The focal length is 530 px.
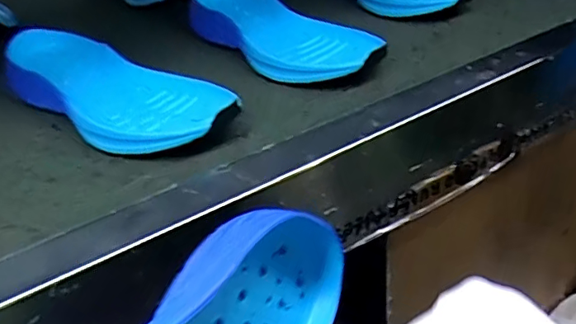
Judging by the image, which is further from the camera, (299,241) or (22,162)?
(22,162)

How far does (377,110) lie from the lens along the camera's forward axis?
0.431 meters

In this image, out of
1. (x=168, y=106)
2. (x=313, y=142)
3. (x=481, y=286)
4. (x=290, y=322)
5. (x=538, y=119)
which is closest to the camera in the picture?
(x=481, y=286)

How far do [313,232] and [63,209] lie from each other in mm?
182

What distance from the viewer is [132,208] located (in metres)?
0.357

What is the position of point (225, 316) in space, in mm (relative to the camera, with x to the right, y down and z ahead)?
(-30, 75, 255)

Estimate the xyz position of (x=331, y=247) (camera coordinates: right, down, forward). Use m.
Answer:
(0.025, 0.050, 0.303)

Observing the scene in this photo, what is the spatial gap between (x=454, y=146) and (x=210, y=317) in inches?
12.05

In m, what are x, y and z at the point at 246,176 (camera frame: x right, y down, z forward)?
(-0.029, 0.011, 0.374)

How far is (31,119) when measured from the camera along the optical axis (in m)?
0.475

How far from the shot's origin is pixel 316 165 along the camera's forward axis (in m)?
0.379

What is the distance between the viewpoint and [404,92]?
45.3 centimetres

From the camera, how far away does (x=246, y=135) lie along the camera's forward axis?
43.2 cm

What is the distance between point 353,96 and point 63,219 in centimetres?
25.0

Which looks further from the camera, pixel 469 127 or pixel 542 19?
pixel 542 19

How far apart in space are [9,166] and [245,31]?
0.801ft

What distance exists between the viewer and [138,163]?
1.336 feet

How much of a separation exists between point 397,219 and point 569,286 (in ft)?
1.572

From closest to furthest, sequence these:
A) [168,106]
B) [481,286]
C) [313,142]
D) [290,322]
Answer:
[481,286] → [290,322] → [313,142] → [168,106]

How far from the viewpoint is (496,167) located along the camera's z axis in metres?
0.514

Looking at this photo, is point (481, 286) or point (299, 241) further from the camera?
point (299, 241)

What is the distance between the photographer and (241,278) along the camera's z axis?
268mm

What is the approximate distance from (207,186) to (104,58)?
204 millimetres
